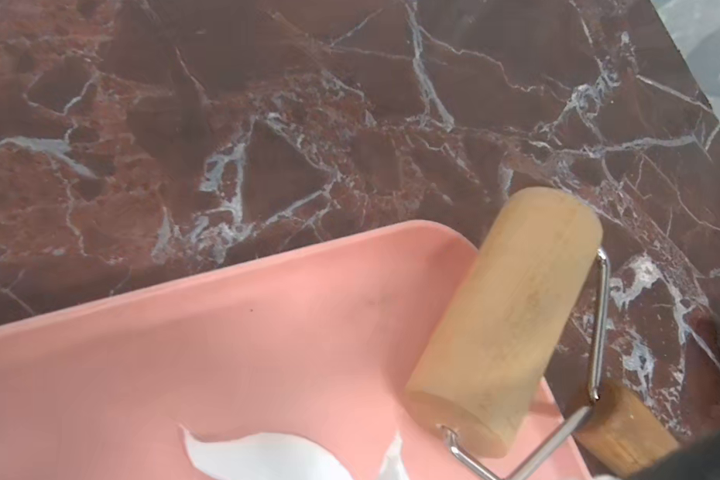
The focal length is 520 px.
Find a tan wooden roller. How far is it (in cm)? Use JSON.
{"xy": [472, 384], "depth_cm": 17.1}
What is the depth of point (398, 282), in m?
0.222
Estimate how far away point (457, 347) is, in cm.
18.0
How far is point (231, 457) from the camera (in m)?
0.170
